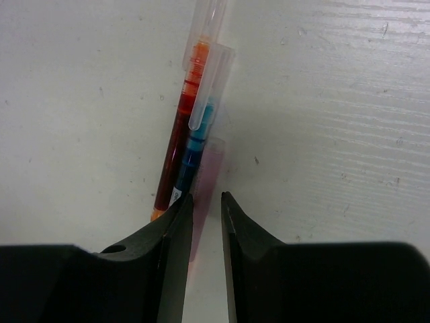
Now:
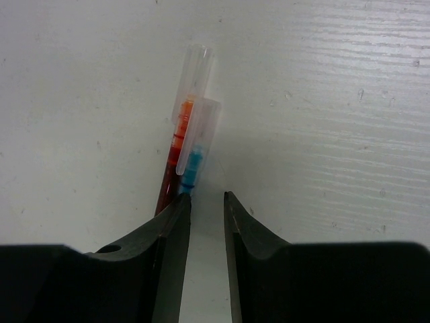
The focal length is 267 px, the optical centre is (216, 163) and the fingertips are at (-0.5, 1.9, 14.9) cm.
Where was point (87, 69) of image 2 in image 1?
[87, 7]
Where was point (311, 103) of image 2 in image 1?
[326, 40]
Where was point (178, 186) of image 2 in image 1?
[187, 138]
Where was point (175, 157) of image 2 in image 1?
[186, 105]
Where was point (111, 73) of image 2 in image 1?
[113, 12]
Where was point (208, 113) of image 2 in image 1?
[221, 61]
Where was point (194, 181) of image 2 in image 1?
[204, 135]
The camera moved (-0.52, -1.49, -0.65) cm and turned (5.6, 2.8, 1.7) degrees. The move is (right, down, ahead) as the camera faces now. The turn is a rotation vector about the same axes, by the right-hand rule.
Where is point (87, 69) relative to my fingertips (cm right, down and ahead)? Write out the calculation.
Same point in image 1: (87, 7)
Lens distortion: small
Without the rotation = (87, 7) rotated by (-5.6, -2.8, -1.7) degrees = (73, 41)
Shift in y = 41 − 69 = -28 px
Pixels from centre = 41 − 163 = -122 px
Depth = (focal length × move down − pixels from centre × move ahead) ÷ shift = (267 × (-1.49) − (-122) × (-0.65)) ÷ (-28) = (-397.83 − 79.3) ÷ (-28) = -477.13 ÷ (-28) = 17.0 cm
Right of the camera = (x − centre x) × depth ÷ focal length = (87 − 216) × 17.0 ÷ 267 = -8.2 cm
Down from the camera = (y − centre y) × depth ÷ focal length = (69 − 163) × 17.0 ÷ 267 = -6.0 cm
Offset = (right, down, depth) − fingertips = (-8.2, -6.0, 17.0) − (-0.5, 1.9, 14.9) = (-7.7, -7.9, 2.1) cm
Would the fingertips close on that exact spot? no
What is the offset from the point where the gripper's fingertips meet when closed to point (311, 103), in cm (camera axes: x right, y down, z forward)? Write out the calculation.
Same point in image 1: (326, 40)
Lens distortion: small
Without the rotation = (326, 40) rotated by (-5.6, -2.8, -1.7) degrees = (304, 69)
Shift in y = 69 − 103 = -34 px
Pixels from centre = 69 − 163 = -94 px
Depth = (focal length × move down − pixels from centre × move ahead) ÷ shift = (267 × (-1.49) − (-94) × (-0.65)) ÷ (-34) = (-397.83 − 61.1) ÷ (-34) = -458.93 ÷ (-34) = 13.5 cm
Right of the camera = (x − centre x) × depth ÷ focal length = (311 − 216) × 13.5 ÷ 267 = 4.8 cm
Down from the camera = (y − centre y) × depth ÷ focal length = (103 − 163) × 13.5 ÷ 267 = -3.0 cm
Offset = (right, down, depth) − fingertips = (4.8, -3.0, 13.5) − (-0.5, 1.9, 14.9) = (5.3, -4.9, -1.4) cm
Would the fingertips close on that exact spot? no
